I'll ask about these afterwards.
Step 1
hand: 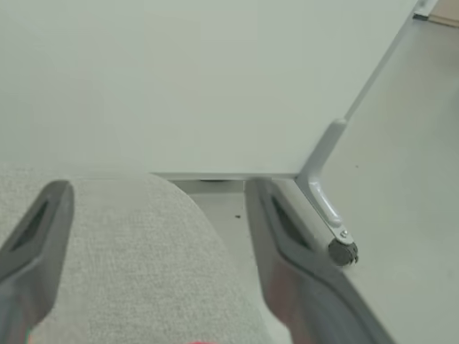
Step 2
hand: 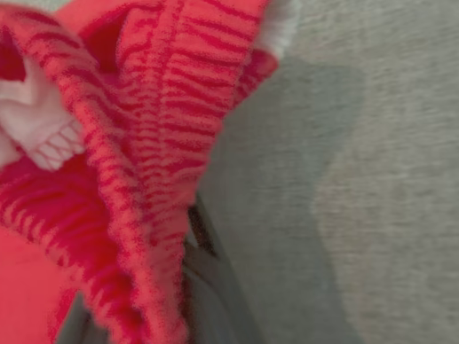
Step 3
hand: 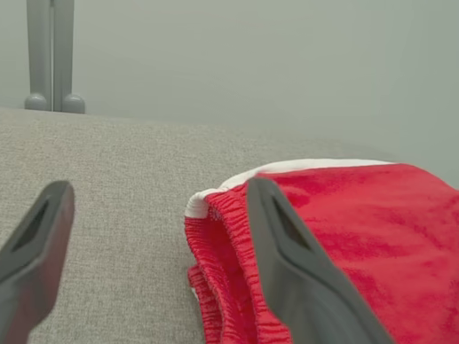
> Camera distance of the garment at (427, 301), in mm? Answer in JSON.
{"estimate_mm": 224}
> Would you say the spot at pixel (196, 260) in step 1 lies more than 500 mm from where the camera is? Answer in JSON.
{"estimate": false}
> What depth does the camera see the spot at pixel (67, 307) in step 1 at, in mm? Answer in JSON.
{"estimate_mm": 269}
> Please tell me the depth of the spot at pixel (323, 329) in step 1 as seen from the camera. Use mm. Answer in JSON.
{"estimate_mm": 76}
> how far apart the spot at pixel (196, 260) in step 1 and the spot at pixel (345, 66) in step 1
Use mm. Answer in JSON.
{"estimate_mm": 616}
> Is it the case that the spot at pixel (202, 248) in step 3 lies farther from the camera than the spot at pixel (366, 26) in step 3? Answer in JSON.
{"estimate": false}
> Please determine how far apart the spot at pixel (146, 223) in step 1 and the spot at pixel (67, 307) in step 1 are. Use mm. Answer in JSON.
{"estimate_mm": 113}
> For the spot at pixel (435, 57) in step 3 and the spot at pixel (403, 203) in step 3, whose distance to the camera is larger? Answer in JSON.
{"estimate": "spot at pixel (435, 57) in step 3"}
